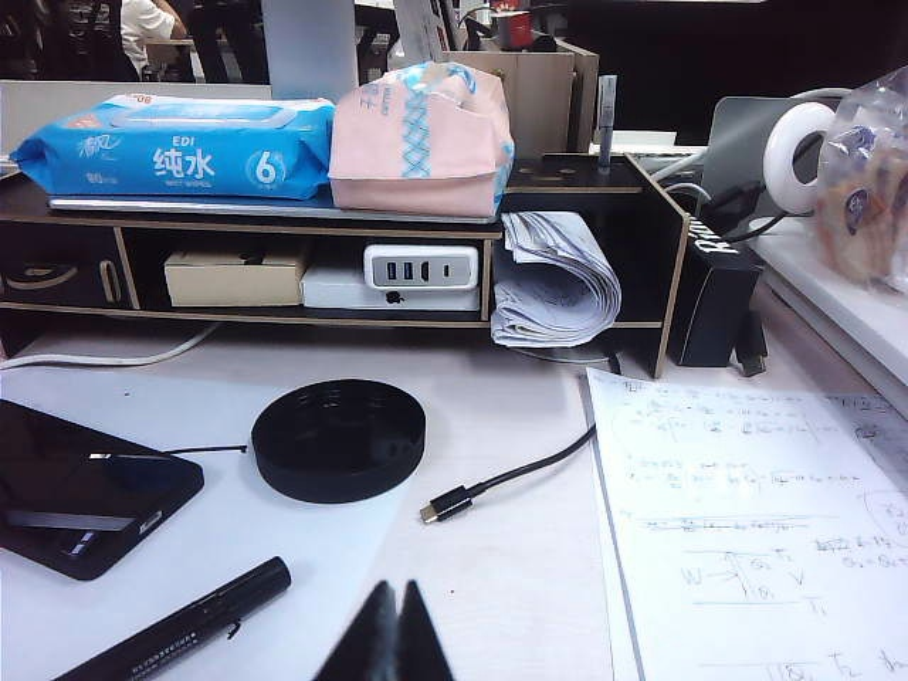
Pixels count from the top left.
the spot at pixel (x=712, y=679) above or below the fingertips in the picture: Below.
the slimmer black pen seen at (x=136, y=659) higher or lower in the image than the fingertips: Lower.
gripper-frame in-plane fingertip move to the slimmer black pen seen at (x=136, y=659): Left: 11.8cm; down: 15.4cm.
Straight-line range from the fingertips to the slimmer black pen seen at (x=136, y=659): 21.1cm.
